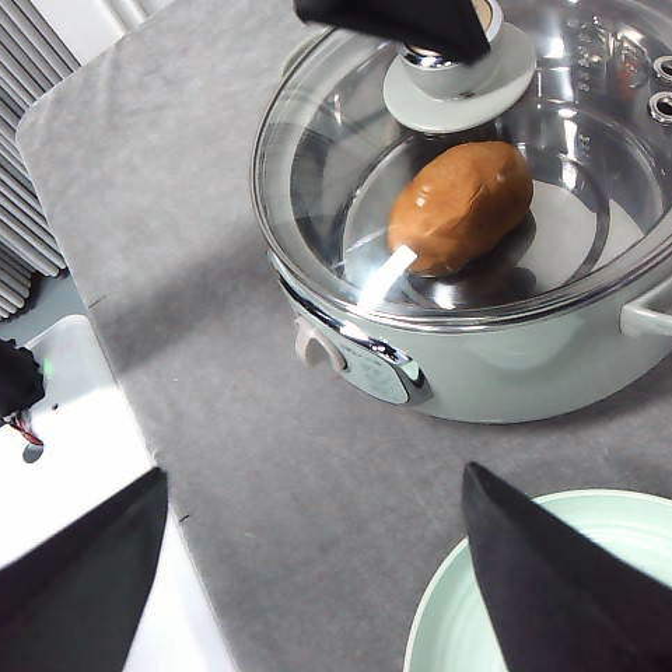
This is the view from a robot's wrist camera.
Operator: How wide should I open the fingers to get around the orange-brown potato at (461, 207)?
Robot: about 8.1 cm
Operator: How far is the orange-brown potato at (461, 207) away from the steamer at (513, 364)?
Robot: about 9.7 cm
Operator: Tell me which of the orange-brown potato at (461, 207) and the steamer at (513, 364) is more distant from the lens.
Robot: the orange-brown potato
